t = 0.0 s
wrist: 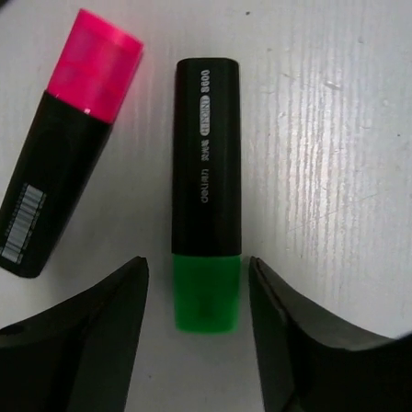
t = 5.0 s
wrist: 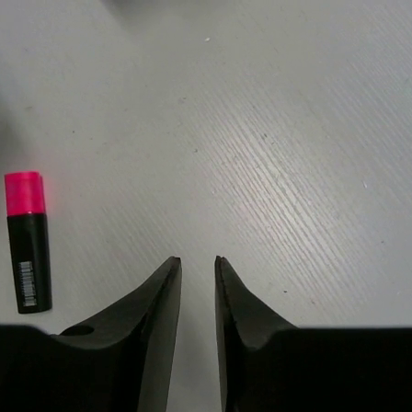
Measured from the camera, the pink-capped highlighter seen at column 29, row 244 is 0.262 metres away.
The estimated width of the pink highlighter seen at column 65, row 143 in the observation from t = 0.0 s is 0.027 metres.
